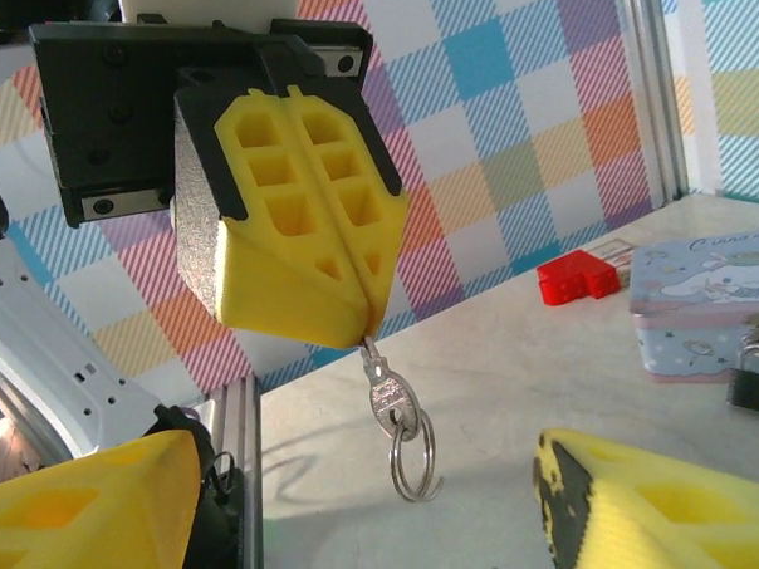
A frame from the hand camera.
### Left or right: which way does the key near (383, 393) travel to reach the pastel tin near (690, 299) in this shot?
right

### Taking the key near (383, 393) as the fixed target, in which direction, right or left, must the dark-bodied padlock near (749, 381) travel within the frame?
left

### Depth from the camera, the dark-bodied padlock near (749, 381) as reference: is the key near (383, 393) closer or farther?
closer

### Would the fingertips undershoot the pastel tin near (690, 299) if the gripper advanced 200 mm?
yes

